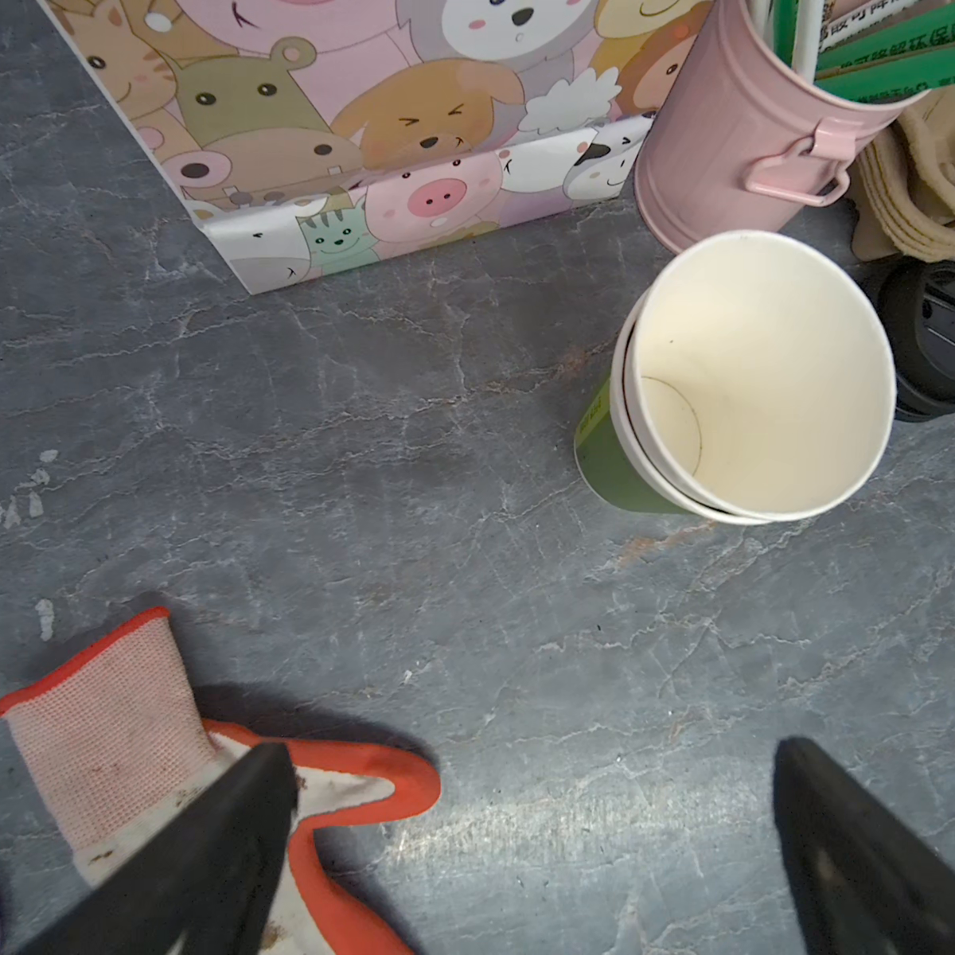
Q1. For the glove at 122,743 to end up at the bucket at 718,142, does it shift right or left?
A1. right

Q2. Which way along the image's horizontal axis does the bag at 327,123 need to go to meet the bucket at 718,142? Reply with left or right.
A2. right

Q3. Approaching the bag at 327,123: gripper up or down in frame?
A3. up

Q4. Which vertical direction in the frame gets the glove at 122,743 over to the bucket at 718,142?
A4. up

